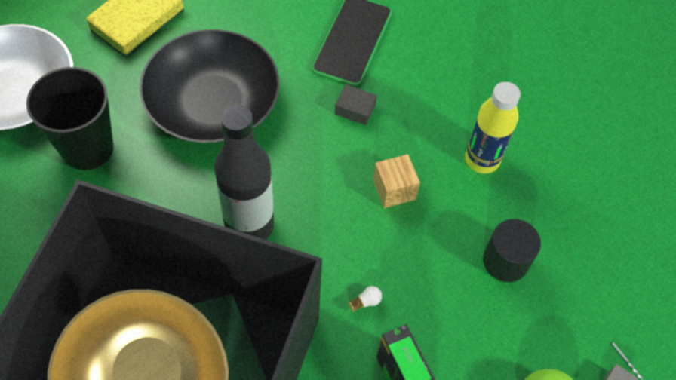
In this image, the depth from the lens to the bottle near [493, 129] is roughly 973mm.
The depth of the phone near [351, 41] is 1143mm.
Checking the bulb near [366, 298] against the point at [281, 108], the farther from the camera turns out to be the point at [281, 108].
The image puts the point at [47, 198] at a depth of 1017mm.
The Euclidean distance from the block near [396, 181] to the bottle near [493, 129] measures 130mm.
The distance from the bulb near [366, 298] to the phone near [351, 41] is 379mm.
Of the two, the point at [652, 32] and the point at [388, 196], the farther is the point at [652, 32].
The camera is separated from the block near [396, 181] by 1000mm.
